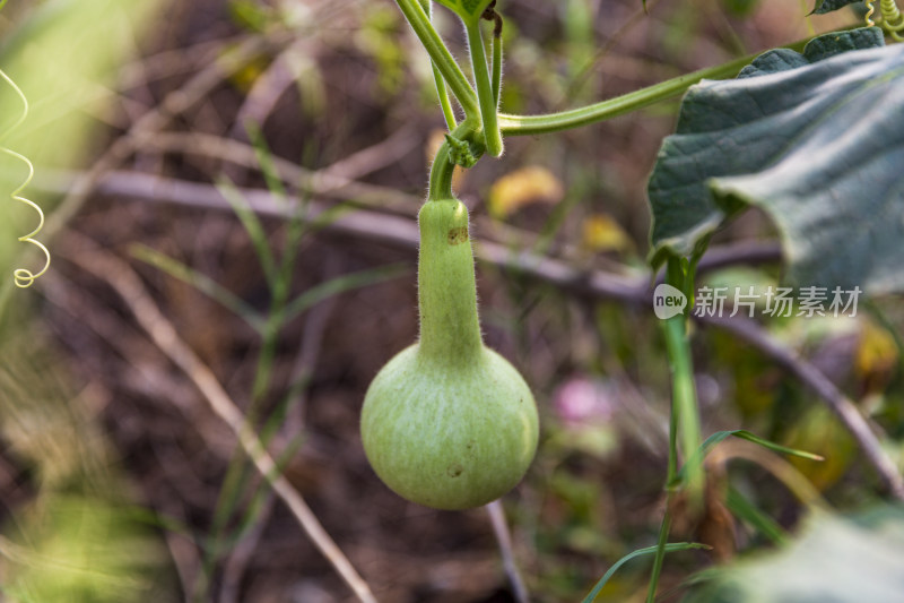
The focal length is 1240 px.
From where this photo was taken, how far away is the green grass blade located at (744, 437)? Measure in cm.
Approximately 43.8 centimeters.
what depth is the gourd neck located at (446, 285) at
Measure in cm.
Approximately 48.4 centimeters.
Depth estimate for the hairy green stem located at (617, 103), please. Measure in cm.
Approximately 48.0 centimeters.
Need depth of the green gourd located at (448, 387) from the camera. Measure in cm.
Approximately 48.8 centimeters.
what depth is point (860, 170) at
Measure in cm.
Approximately 39.0 centimeters.
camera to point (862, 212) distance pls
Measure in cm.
Approximately 38.0 centimeters.
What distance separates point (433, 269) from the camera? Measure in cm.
Approximately 48.3 centimeters.
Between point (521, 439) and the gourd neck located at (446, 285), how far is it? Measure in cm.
Approximately 6.6 centimeters.
